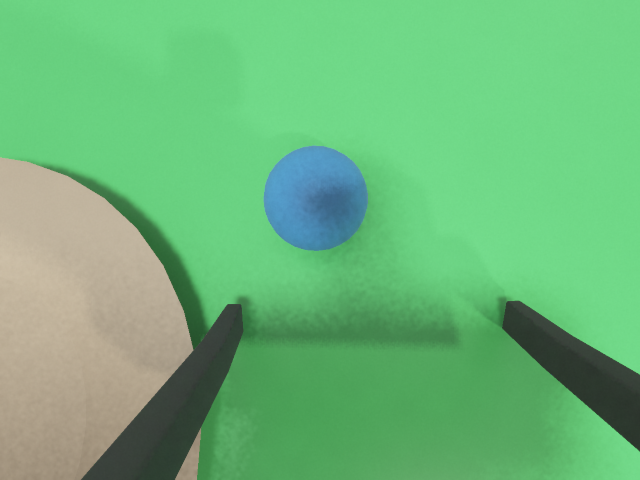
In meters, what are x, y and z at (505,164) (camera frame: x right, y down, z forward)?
(0.084, -0.034, 0.152)

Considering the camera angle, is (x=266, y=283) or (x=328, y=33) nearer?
(x=266, y=283)

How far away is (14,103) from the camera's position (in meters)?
0.167

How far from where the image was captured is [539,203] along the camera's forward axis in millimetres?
147

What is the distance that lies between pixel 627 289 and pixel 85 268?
219mm

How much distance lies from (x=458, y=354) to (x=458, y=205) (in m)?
0.063

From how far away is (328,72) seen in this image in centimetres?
16.7

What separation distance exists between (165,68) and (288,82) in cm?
6.4

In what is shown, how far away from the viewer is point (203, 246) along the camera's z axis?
146mm

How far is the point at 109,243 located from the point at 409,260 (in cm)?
12.2

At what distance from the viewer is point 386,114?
0.160 meters

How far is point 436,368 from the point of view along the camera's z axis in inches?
5.13

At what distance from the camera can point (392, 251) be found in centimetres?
14.3

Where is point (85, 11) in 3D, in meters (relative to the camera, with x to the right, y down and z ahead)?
(-0.128, -0.124, 0.182)

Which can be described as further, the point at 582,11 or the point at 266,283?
the point at 582,11

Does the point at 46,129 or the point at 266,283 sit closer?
the point at 266,283

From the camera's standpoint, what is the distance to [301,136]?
15.8 centimetres
